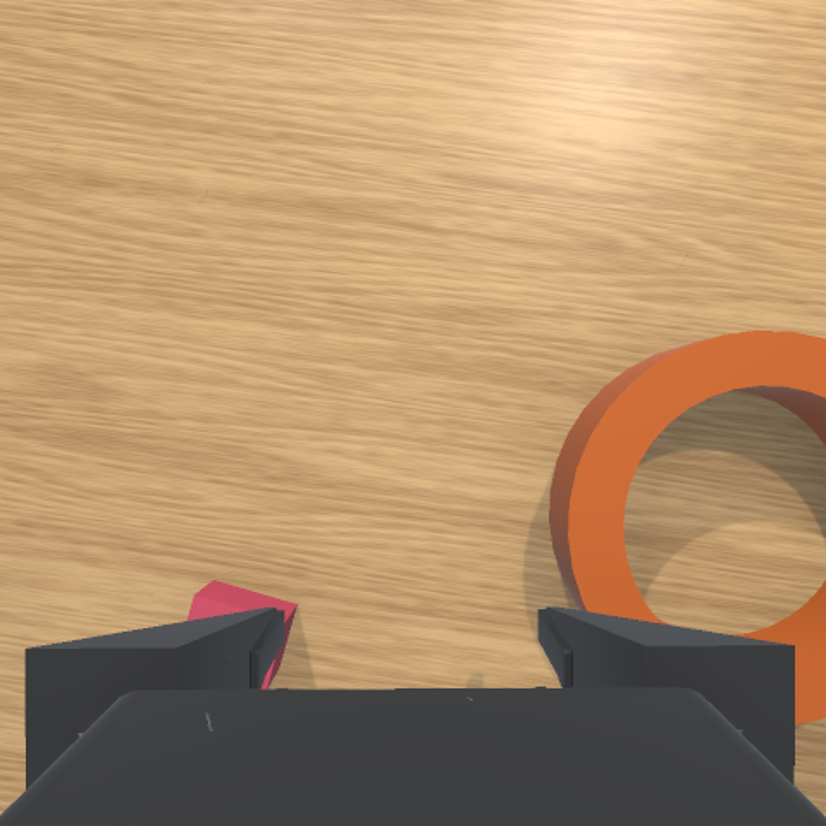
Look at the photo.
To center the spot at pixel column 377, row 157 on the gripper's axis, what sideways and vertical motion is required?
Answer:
1 centimetre left and 13 centimetres up
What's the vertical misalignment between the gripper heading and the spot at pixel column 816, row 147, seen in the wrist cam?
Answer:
13 centimetres up
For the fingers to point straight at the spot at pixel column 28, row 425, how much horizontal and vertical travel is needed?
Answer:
12 centimetres left and 5 centimetres up
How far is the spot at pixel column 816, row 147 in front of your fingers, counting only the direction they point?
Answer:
4 centimetres
